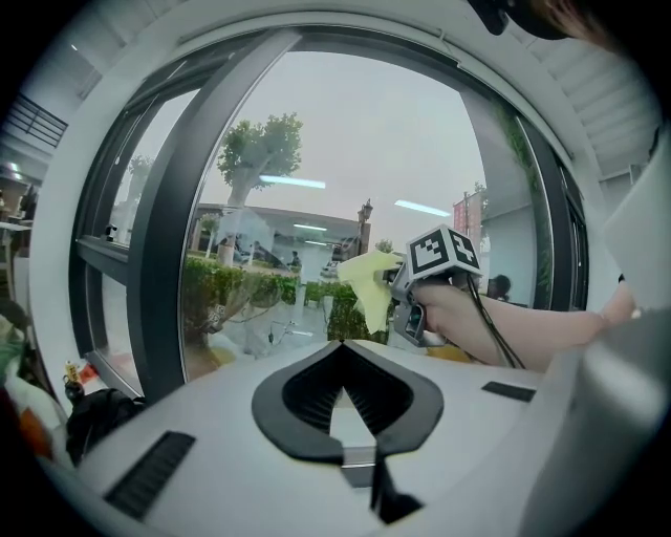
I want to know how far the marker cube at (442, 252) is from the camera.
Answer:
Around 17.2cm
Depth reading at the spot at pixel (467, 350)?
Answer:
Around 15.5cm
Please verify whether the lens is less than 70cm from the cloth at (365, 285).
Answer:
Yes
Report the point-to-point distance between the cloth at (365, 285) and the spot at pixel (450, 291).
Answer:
Around 16.9cm
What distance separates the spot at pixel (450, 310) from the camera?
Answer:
Around 17.2cm
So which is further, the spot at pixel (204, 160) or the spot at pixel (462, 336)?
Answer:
The spot at pixel (204, 160)
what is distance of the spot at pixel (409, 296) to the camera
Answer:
Around 20.8cm
